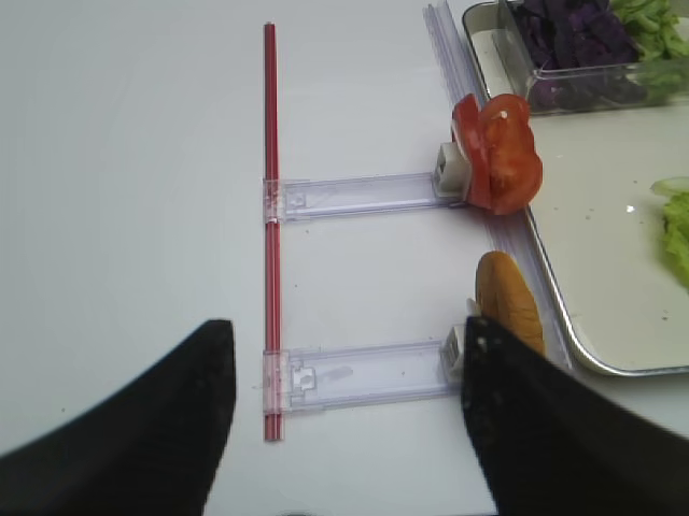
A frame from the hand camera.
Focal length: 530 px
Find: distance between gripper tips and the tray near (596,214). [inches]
13.1 inches

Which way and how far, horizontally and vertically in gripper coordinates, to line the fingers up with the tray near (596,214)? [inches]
right by 7.4 inches, down by 2.4 inches

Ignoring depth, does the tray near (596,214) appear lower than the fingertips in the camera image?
no

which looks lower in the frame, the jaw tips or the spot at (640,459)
the spot at (640,459)

